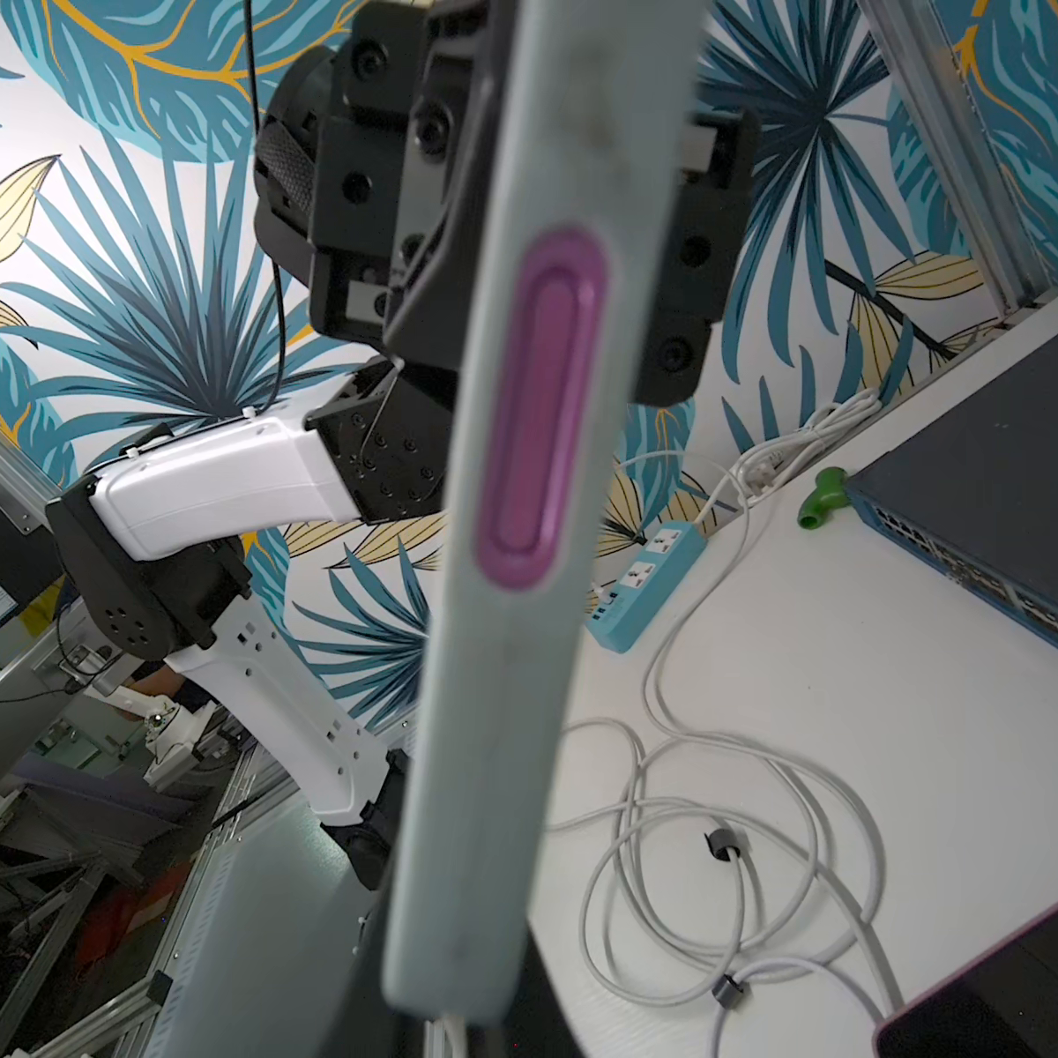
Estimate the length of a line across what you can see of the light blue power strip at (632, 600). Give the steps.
Physical span ≈ 16.6 cm
Edge pixels: (600, 644), (691, 524)
Span in pixels = √((691 − 600)² + (644 − 524)²) = 151 px
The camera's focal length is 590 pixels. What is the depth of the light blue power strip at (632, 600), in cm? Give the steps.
Depth = focal length × physical span / span in pixels = 590 × 16.6 / 151 = 64.9 cm
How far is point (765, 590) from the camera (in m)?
0.564
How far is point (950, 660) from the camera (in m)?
0.402
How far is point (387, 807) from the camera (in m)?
0.497
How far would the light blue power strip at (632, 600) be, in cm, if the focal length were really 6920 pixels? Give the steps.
Depth = focal length × physical span / span in pixels = 6920 × 16.6 / 151 = 760.7 cm
